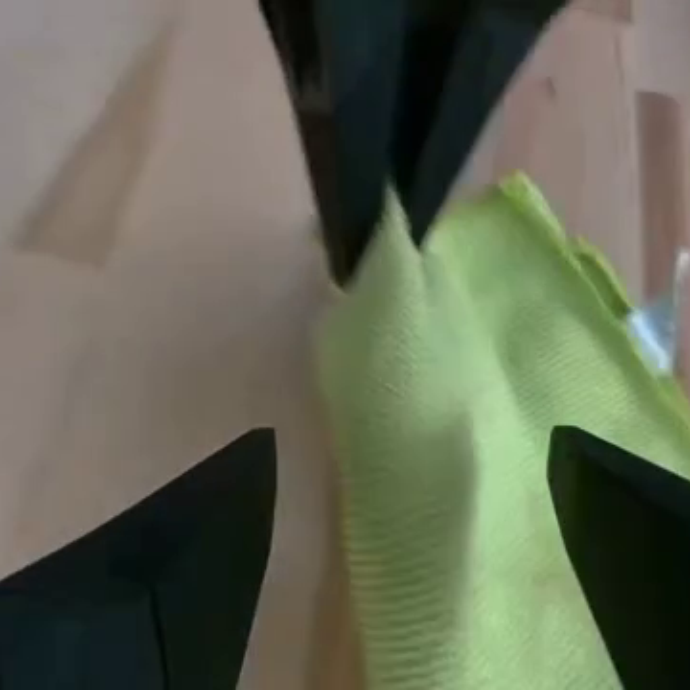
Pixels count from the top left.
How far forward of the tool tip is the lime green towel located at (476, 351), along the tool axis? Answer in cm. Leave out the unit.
8.0
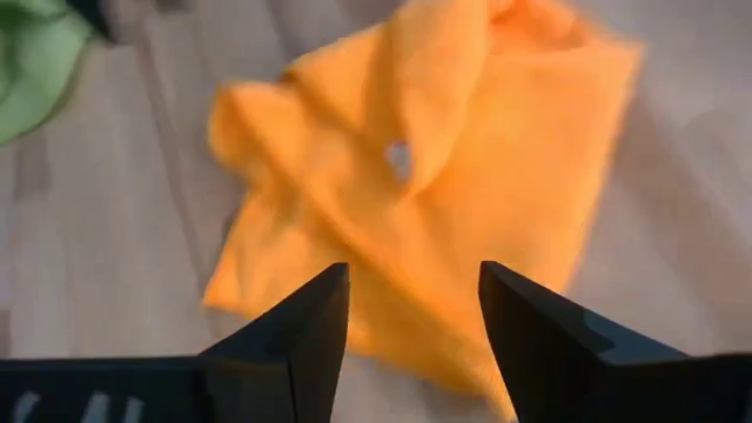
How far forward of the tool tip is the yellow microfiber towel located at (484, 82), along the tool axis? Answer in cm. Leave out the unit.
12.7
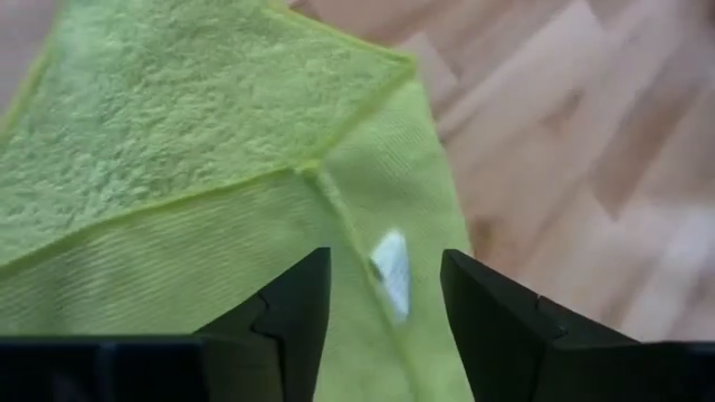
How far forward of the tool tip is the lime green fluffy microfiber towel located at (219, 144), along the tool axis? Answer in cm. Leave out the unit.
5.1
